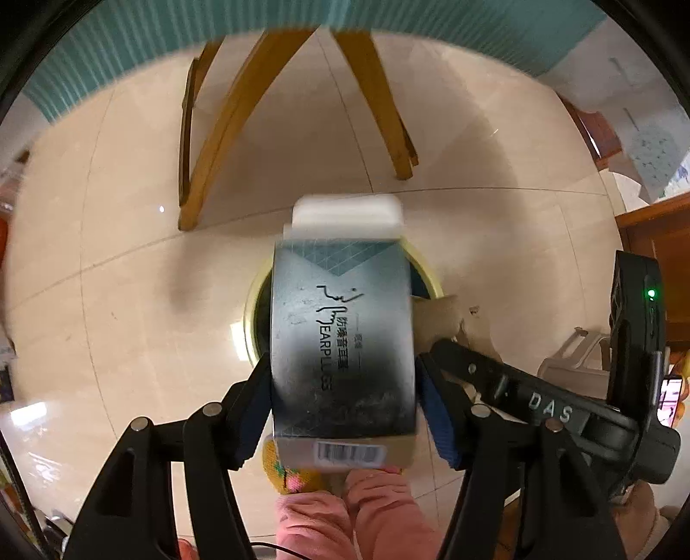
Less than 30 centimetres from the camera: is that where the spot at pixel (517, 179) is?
nope
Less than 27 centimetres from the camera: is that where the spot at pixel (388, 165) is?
nope
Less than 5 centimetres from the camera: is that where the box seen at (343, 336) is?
nope
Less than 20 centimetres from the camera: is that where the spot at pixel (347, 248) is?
yep
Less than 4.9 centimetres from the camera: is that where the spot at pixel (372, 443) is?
nope
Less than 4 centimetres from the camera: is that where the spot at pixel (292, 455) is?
nope
